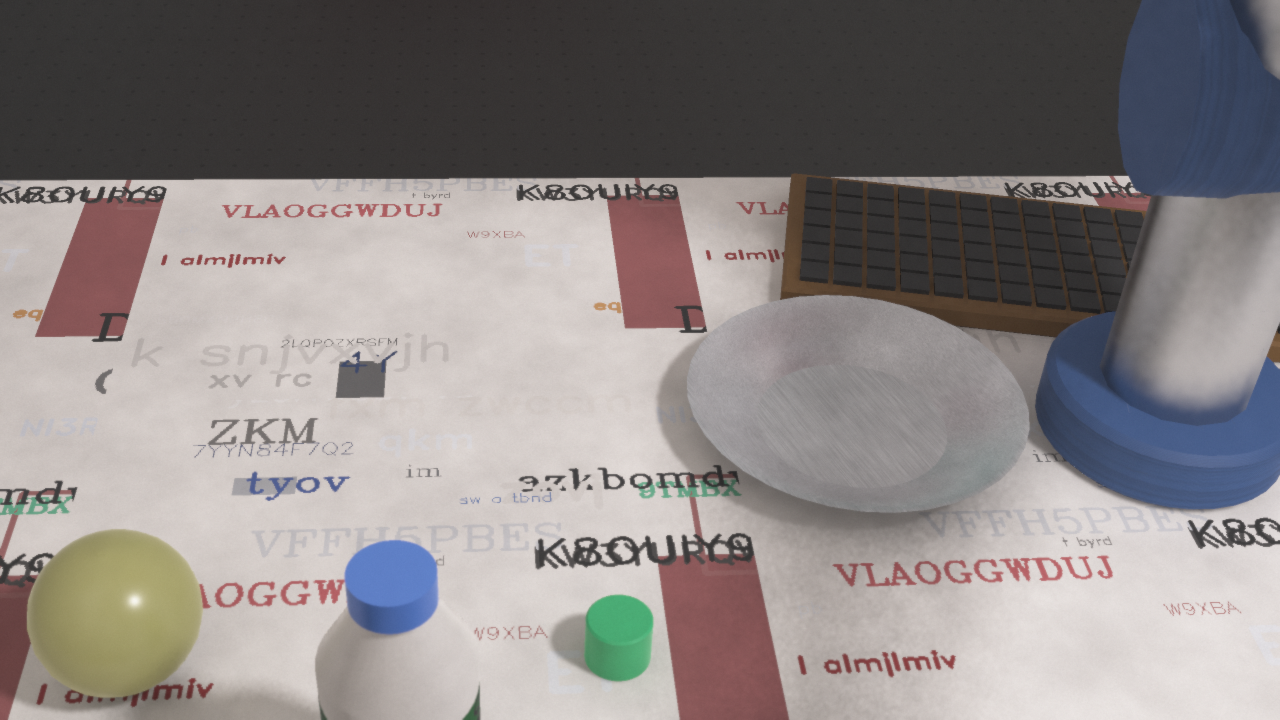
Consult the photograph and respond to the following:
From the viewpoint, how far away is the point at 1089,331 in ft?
2.573

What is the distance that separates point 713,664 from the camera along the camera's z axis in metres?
0.638

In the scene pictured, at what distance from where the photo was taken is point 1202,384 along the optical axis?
0.712 metres

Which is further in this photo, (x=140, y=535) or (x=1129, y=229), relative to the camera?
(x=1129, y=229)

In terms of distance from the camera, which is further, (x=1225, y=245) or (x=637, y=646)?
(x=1225, y=245)

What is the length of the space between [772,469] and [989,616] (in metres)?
0.123

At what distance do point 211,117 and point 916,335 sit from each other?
2.250 meters

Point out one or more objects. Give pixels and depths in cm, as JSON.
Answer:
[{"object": "ball", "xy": [114, 613], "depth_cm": 56.8}, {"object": "plate", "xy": [858, 403], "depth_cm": 77.6}]

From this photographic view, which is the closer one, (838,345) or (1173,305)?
(1173,305)

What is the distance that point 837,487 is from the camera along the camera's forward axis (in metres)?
0.721

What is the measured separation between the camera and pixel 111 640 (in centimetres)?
56.8

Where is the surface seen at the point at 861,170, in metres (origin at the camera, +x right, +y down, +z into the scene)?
(0.410, -0.350, 2.762)

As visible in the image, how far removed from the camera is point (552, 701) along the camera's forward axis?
2.027 feet

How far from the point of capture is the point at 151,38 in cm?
303.7

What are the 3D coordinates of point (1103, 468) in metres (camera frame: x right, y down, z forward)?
(0.227, 0.053, 0.731)

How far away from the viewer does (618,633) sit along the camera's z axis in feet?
2.023

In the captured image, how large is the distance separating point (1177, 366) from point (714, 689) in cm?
27.4

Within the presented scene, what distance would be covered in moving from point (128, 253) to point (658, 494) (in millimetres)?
355
